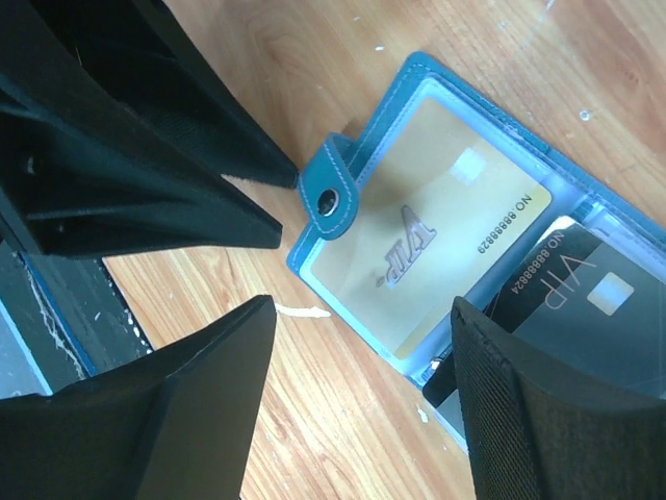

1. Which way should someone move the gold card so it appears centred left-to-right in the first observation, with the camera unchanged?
Left
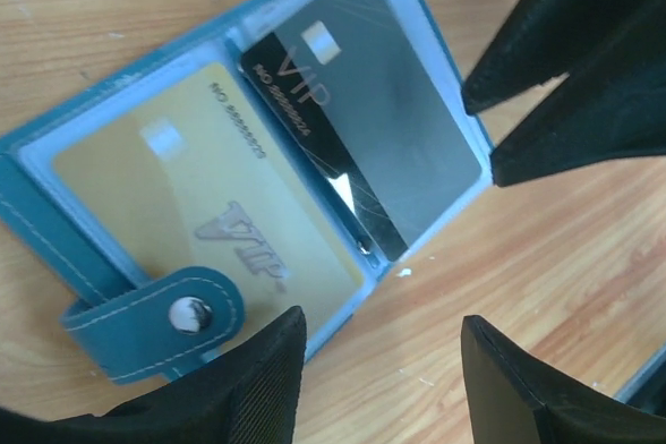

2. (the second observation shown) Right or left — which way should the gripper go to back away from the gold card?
Right
